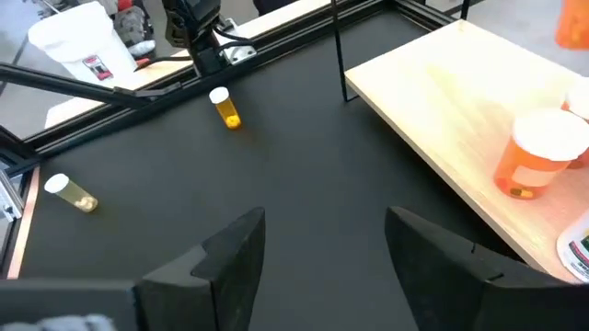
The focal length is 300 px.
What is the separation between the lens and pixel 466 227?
293 mm

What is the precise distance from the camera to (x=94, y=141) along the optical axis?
522mm

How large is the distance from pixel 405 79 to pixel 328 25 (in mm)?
254

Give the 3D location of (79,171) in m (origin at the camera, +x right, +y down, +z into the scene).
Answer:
(-0.352, 0.007, 0.481)

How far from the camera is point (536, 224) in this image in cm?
23.8

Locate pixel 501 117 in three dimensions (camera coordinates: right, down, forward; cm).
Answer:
(21.5, -5.2, 30.9)

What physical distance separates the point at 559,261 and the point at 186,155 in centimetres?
43.5

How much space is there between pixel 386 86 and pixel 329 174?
0.132m

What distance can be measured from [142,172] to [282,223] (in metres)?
0.247

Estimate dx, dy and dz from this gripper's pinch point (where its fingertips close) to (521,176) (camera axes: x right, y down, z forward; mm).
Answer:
(169, -11, 125)

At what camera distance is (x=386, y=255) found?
0.295 metres

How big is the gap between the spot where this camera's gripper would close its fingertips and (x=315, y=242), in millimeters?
220

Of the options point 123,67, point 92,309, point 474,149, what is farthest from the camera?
point 123,67

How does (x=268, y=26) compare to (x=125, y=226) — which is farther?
(x=268, y=26)

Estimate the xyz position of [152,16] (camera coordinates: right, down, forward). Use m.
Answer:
(-1.348, -1.420, 2.770)

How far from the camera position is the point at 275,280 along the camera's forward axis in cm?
30.4

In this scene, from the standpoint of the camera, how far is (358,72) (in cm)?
40.3

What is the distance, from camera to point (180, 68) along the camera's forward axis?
1.876 ft

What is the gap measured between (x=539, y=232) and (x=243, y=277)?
0.260 m

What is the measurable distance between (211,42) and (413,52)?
1.082ft

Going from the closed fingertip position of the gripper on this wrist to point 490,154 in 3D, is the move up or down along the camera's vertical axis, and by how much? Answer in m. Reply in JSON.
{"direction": "up", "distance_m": 0.030}

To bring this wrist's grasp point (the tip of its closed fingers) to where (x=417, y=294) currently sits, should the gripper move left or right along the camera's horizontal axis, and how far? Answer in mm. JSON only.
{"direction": "right", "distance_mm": 24}

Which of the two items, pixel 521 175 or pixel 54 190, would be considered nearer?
pixel 521 175

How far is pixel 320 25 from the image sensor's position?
56.1cm

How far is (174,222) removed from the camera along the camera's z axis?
0.377 m

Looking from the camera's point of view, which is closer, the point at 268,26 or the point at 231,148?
the point at 231,148

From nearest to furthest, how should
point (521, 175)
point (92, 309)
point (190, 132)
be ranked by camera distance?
point (92, 309)
point (521, 175)
point (190, 132)
